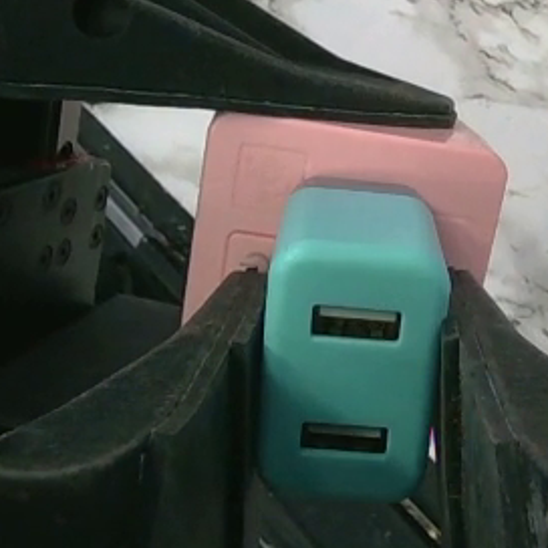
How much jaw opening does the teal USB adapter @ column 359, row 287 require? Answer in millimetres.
25

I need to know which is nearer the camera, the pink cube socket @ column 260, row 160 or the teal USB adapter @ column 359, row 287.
teal USB adapter

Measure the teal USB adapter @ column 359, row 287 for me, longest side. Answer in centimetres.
5.1

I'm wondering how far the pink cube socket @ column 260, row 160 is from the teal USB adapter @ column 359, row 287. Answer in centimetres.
4.5

